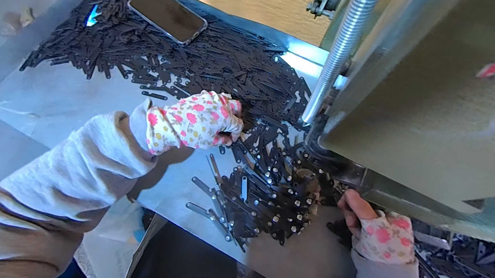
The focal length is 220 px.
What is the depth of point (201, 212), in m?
0.341
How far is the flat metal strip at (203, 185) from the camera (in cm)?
35.5
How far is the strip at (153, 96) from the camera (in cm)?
41.7
